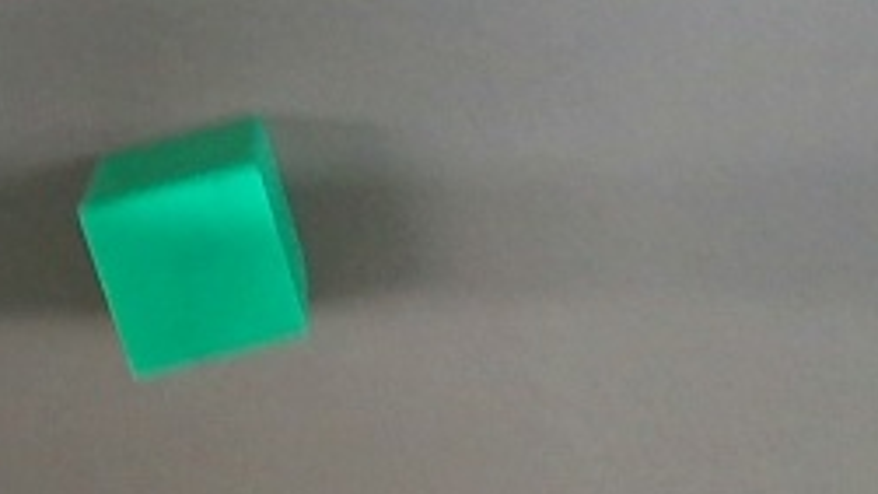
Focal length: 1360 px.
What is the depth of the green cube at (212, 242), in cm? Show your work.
Actual size ≈ 3.8 cm
Opposite edges: (96, 275), (292, 221)
Apparent size = √((292 - 96)² + (275 - 221)²) = 203 px
Depth = focal length · actual size / apparent size = 1360 · 3.8 / 203 = 25.5 cm
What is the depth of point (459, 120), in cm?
27.8
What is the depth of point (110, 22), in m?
0.275
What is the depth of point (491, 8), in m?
0.272
